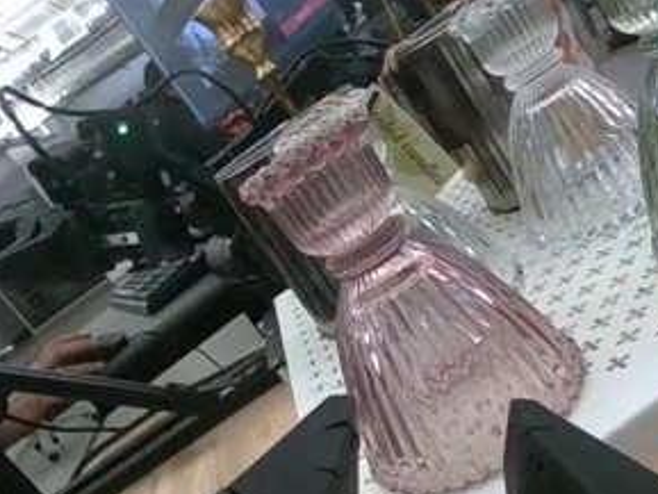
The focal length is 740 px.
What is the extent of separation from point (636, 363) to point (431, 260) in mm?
58

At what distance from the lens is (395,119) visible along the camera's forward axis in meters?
0.301

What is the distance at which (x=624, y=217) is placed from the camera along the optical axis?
25.9 cm

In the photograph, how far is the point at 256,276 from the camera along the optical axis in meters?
0.741

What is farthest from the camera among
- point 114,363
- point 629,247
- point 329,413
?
point 114,363

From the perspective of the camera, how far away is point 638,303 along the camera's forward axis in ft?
0.676

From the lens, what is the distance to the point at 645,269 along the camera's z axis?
8.68 inches

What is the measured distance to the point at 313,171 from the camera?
187mm

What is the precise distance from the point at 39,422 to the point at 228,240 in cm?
29.1

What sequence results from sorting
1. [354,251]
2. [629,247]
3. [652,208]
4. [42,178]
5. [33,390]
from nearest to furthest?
[354,251] → [652,208] → [629,247] → [42,178] → [33,390]

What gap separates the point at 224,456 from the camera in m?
0.679

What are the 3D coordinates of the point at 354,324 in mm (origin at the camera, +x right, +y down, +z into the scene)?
(7, 20, 189)

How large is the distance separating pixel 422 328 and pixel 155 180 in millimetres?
559

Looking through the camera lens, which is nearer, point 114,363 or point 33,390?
point 33,390

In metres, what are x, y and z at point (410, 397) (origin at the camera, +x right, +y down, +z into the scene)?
(0.021, 0.038, 0.181)

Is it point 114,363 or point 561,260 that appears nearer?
point 561,260

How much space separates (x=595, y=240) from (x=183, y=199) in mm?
515

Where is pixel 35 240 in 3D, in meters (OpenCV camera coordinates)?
(-0.240, -0.005, 0.619)

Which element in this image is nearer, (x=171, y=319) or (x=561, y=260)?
(x=561, y=260)

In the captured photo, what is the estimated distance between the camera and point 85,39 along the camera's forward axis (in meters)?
4.695

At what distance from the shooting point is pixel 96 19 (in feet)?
15.402

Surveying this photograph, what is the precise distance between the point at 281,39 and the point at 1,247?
24.23 inches

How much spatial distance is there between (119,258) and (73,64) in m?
4.428
